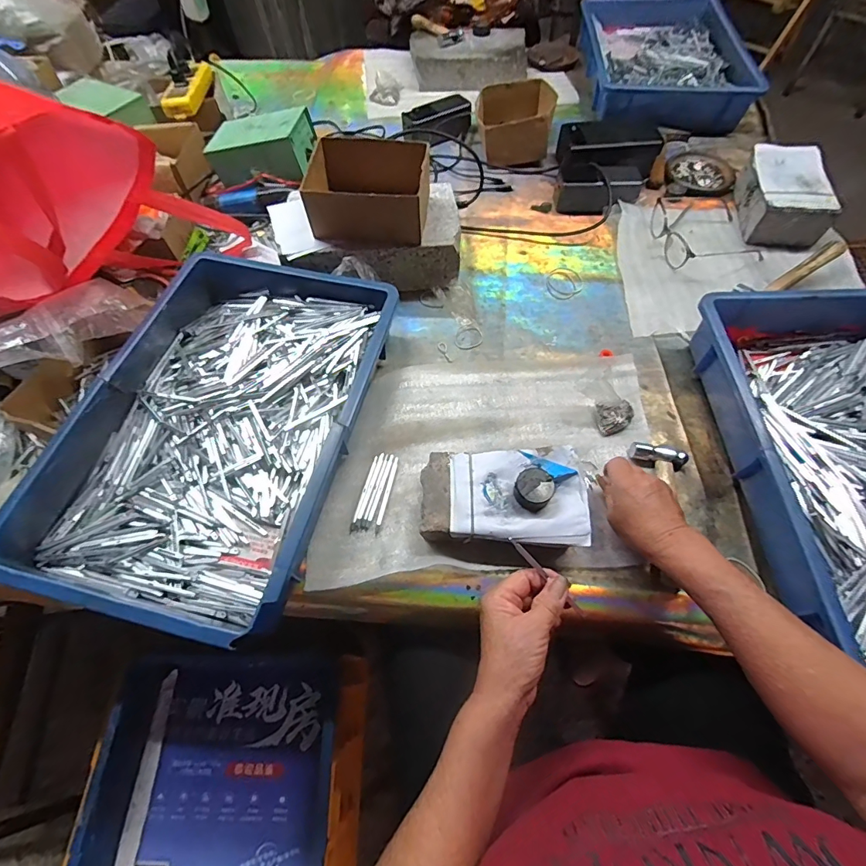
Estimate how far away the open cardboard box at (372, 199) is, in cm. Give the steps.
Edge pixels: (299, 190), (430, 190)
Physical span ≈ 17.4 cm
Span in the image = 430 − 299 = 131 px
Focal length ≈ 440 px
Distance = focal length × physical span / span in the image = 440 × 17.4 / 131 = 58.4 cm
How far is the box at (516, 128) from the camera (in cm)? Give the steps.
Edge pixels: (518, 80), (518, 167)
Physical span ≈ 16.0 cm
Span in the image = 167 − 80 = 87 px
Distance = focal length × physical span / span in the image = 440 × 16.0 / 87 = 80.9 cm
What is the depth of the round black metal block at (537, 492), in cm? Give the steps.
Edge pixels: (545, 471), (522, 507)
Physical span ≈ 4.4 cm
Span in the image = √((545 − 522)² + (507 − 471)²) = 43 px
Distance = focal length × physical span / span in the image = 440 × 4.4 / 43 = 45.0 cm
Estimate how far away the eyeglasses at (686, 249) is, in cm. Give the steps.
Edge pixels: (662, 252), (761, 252)
Physical span ≈ 15.5 cm
Span in the image = 761 − 662 = 99 px
Distance = focal length × physical span / span in the image = 440 × 15.5 / 99 = 68.9 cm
